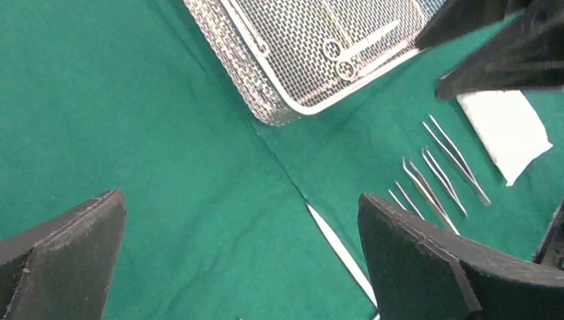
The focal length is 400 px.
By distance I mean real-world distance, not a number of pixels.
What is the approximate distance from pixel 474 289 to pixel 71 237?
9.4 centimetres

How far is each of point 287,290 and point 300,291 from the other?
0.045ft

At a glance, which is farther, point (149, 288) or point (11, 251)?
point (149, 288)

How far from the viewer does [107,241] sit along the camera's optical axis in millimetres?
128

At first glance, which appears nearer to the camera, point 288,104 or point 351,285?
point 288,104

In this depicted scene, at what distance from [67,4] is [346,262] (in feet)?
1.162

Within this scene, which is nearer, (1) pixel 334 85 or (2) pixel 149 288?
(2) pixel 149 288

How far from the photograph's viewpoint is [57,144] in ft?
0.986

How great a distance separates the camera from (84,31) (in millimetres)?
332

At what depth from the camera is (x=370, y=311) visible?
1.322ft

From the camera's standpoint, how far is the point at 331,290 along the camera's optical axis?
1.271ft

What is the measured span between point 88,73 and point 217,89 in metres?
0.117

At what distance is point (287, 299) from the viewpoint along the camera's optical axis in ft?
1.193

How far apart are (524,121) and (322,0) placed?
30.7 cm

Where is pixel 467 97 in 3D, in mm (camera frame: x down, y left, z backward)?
(-81, -239, -536)

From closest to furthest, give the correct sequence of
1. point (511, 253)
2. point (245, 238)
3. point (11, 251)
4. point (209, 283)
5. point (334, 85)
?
1. point (11, 251)
2. point (209, 283)
3. point (245, 238)
4. point (334, 85)
5. point (511, 253)

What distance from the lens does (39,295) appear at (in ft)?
0.277

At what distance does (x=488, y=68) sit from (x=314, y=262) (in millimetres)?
221

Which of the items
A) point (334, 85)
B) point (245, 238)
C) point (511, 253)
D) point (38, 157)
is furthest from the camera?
point (511, 253)

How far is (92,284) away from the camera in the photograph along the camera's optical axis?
115 mm

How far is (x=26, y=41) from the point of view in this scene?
307 millimetres

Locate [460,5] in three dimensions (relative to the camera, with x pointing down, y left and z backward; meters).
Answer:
(-0.110, -0.127, -0.294)

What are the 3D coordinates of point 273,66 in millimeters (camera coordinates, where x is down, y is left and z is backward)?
(-97, 10, -415)
